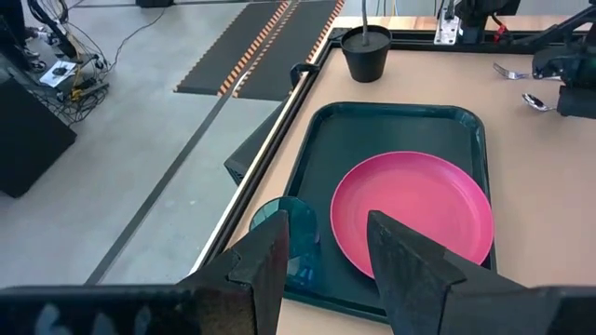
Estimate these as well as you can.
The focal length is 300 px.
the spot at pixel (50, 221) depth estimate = 2.08 m
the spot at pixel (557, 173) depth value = 0.54 m
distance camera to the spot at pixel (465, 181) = 0.53 m
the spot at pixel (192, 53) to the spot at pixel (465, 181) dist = 3.24 m
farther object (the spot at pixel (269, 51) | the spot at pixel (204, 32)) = The spot at pixel (204, 32)
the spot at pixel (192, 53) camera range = 3.15 m
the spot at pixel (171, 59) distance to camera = 3.16 m
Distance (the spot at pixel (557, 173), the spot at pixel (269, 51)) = 2.65 m
